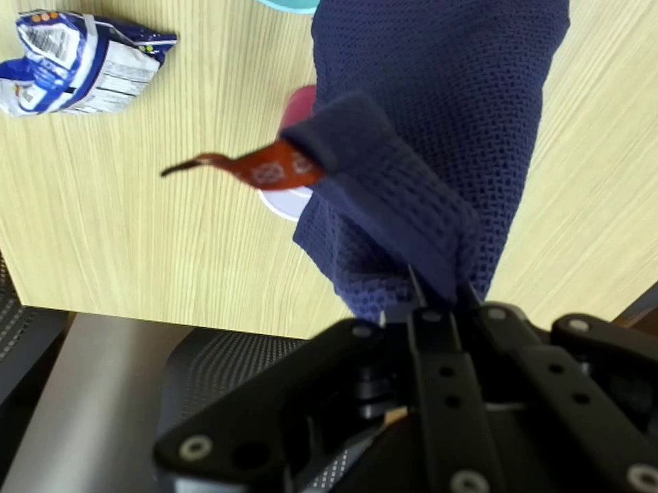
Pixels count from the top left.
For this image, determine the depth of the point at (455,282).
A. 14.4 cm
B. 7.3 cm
A
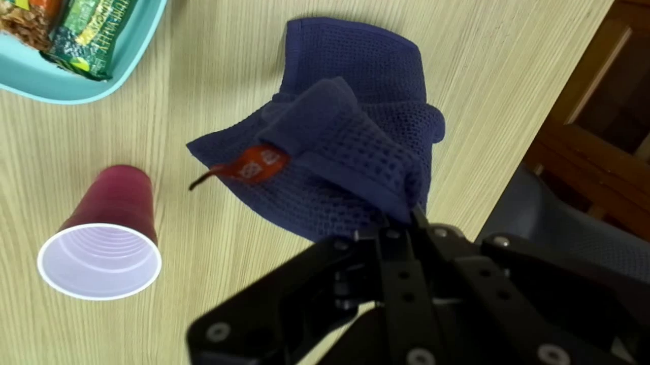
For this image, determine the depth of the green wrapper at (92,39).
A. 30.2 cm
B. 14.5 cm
A
